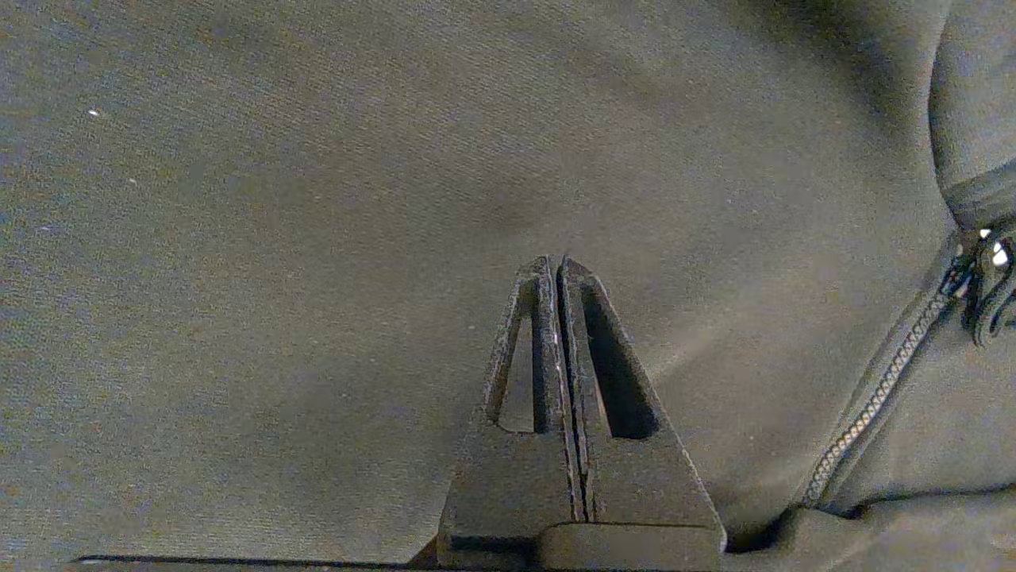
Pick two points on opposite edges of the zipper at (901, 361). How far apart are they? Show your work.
Physical size ≈ 11.4 cm
Edge pixels: (805, 505), (970, 261)
Size in the image = sqrt((970 - 805)^2 + (505 - 261)^2) = 295 px
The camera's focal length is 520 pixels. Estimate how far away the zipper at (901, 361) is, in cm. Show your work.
Depth = focal length * physical size / size in the image = 520 * 11.4 / 295 = 20.1 cm
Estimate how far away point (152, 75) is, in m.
0.106
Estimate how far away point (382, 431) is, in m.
0.140
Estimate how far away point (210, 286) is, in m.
0.121
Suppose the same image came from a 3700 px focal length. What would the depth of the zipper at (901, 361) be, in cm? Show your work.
Depth = focal length * physical size / size in the image = 3700 * 11.4 / 295 = 143.0 cm
